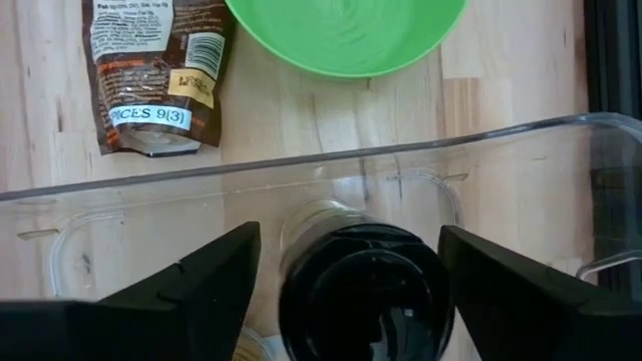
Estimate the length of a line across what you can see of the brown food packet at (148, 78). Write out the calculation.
Actual size ≈ 6.3 cm
Edges: (89, 78), (222, 78)
Size in pixels = 222 - 89 = 133 px
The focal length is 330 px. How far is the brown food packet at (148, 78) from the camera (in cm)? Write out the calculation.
Distance from the camera = focal length · actual size / size in pixels = 330 · 6.3 / 133 = 15.6 cm
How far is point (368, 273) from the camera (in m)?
0.076
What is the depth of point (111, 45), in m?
0.160
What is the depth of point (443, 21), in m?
0.153
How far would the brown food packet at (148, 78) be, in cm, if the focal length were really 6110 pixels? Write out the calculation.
Distance from the camera = focal length · actual size / size in pixels = 6110 · 6.3 / 133 = 289.4 cm
